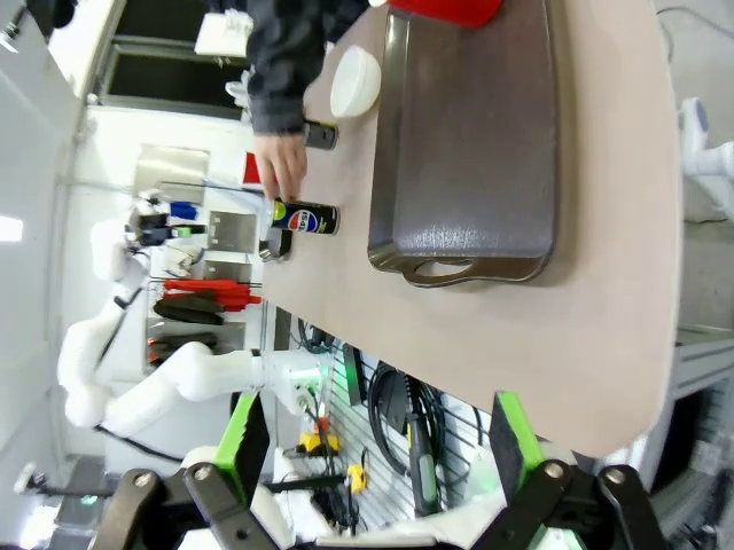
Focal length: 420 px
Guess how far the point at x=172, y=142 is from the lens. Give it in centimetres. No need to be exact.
roughly 409 centimetres
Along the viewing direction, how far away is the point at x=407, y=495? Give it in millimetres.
roughly 707 millimetres
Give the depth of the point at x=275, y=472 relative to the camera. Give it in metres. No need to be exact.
roughly 1.32 metres
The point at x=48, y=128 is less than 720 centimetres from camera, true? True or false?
true
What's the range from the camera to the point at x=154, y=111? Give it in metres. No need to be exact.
roughly 3.96 metres
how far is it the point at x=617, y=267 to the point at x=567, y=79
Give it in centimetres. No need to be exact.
roughly 15 centimetres
